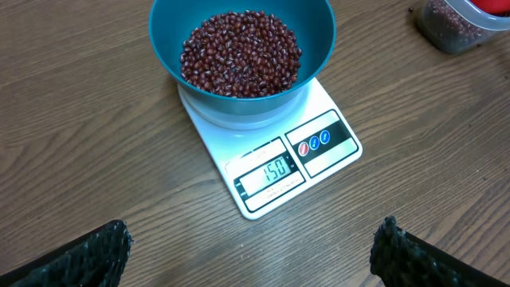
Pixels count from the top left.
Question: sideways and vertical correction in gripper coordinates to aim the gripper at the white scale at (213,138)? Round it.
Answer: 4 cm to the left, 4 cm down

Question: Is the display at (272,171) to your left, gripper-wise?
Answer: No

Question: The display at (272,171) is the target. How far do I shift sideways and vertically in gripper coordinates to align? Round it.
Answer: 2 cm to the right, 7 cm down

